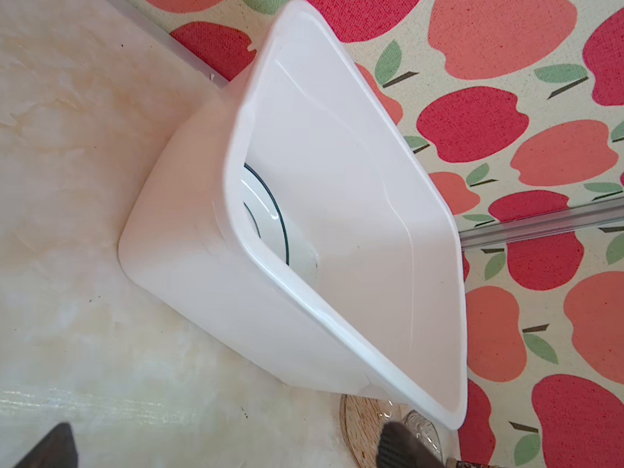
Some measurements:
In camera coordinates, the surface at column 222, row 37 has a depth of 46 centimetres.
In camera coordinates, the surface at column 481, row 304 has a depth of 95 centimetres.
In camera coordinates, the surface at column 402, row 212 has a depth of 48 centimetres.
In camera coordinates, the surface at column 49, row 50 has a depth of 29 centimetres.
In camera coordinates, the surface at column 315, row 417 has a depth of 49 centimetres.
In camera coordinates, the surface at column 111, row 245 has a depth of 31 centimetres.
